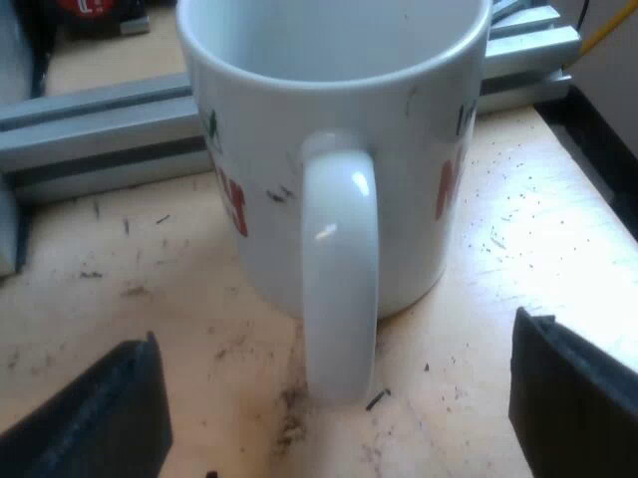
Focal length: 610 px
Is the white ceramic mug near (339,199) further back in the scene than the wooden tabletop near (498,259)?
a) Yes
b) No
b
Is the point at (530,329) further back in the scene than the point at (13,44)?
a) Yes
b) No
b
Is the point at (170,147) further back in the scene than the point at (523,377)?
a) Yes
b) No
a
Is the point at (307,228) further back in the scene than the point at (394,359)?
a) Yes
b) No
b
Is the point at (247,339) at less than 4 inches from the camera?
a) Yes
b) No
b
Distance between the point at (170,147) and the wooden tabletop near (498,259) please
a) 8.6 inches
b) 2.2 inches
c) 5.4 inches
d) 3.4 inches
c
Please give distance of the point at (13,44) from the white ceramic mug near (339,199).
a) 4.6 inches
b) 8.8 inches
b
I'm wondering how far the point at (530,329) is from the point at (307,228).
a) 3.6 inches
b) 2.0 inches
b
